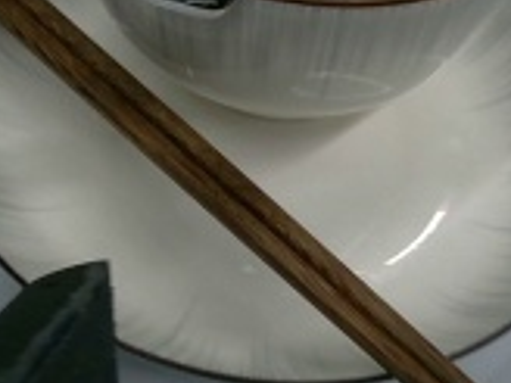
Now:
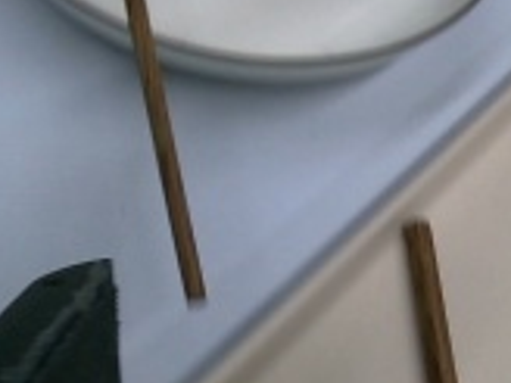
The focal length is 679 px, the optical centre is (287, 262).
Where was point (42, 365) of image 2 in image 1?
on the gripper
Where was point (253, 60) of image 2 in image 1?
[271, 377]
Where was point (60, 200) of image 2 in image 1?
out of view
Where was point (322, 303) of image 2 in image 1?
out of view
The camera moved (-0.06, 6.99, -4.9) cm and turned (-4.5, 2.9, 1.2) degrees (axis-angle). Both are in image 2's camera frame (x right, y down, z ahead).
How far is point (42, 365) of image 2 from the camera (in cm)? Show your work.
In image 1: it moves with the camera, so can't triangulate
Depth by eye ≈ 7.3 cm
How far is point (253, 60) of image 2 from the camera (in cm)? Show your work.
In image 1: (271, 377)
Lens distortion: small
Corrected for the turn = (271, 377) rotated by (4.5, -2.9, -1.2) degrees = (239, 324)
Shift in y = 324 − 60 = 264 px
Pixels from centre = 324 − 262 = 62 px
Depth = (focal length × move down − pixels from centre × move ahead) / shift = (679 × 6.99 − 62 × (-4.9)) / 264 = (4746.21 − (-303.8)) / 264 = 5050.01 / 264 = 19.1 cm
